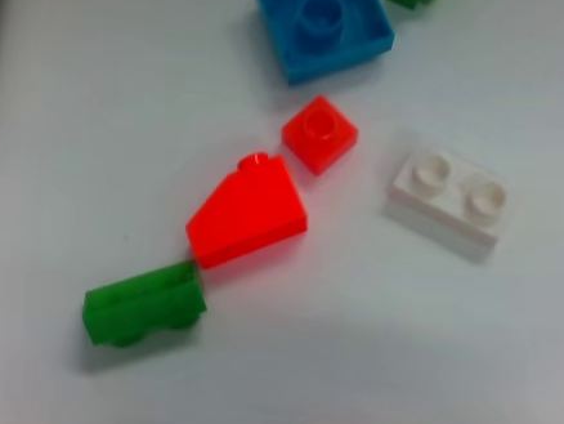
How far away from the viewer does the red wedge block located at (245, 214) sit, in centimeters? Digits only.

20.7

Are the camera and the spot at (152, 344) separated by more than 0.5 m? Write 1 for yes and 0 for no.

0

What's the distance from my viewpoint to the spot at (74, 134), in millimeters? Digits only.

229

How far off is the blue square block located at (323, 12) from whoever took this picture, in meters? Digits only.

0.229

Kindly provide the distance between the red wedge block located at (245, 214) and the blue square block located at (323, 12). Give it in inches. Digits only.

2.6

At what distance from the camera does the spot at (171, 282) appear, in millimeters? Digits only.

204

